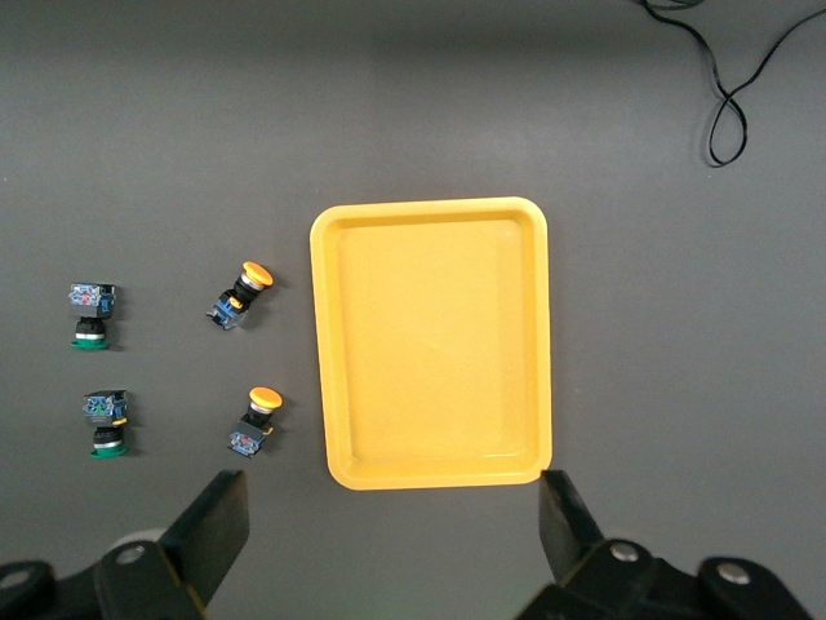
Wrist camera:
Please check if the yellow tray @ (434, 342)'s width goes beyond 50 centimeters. Nope
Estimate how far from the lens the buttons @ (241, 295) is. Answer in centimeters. 57.2 centimeters
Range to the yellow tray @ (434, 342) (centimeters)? 60.0 centimeters
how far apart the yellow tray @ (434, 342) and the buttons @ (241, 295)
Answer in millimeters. 230 millimeters
